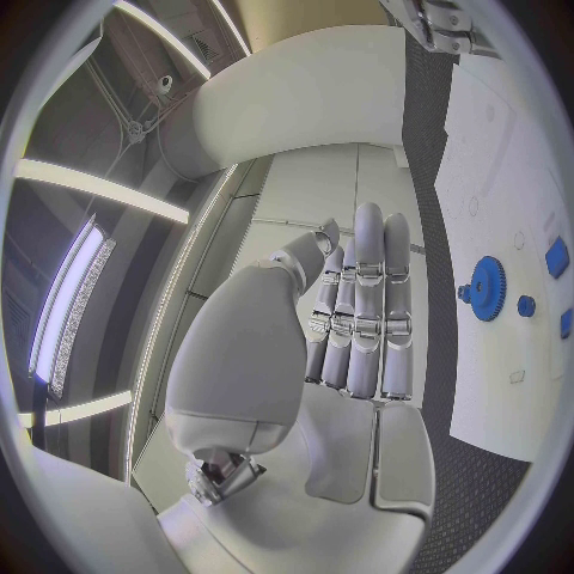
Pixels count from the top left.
[request] distance from camera to the surface at (310, 166)? Roughly is fine.
[reply] 132 cm
[request] Quick sanity check: the surface at (178, 328) more than 300 cm out from the camera? Answer yes or no.
[reply] no
[request] For the log: distance between the surface at (313, 168) and the surface at (364, 146)? Roughly is fine.
[reply] 55 cm
[request] Which lies at the greater depth: the surface at (237, 197) or the surface at (159, 337)?
[reply] the surface at (237, 197)
